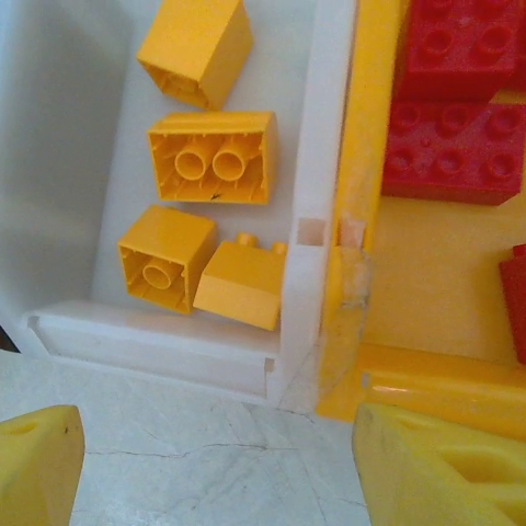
Q: Determine the lateral and vertical displacement of the end effector required to align it with the white bin at <49, 143> in the gripper's own frame.
A: I'd say 66 mm to the left and 40 mm up.
Q: Fingertips to the orange-yellow bin at <434, 307>: how far?
A: It's 115 mm.
Q: What's the z-distance of the white bin at <49, 143> from the camera?
A: Depth: 171 mm.
